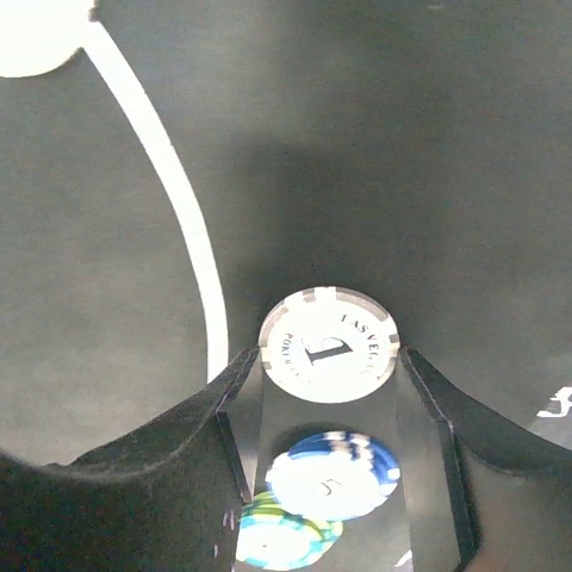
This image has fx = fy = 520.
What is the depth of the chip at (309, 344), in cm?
14.9
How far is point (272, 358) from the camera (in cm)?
14.7
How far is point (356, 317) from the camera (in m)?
0.14
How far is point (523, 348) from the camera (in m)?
0.15
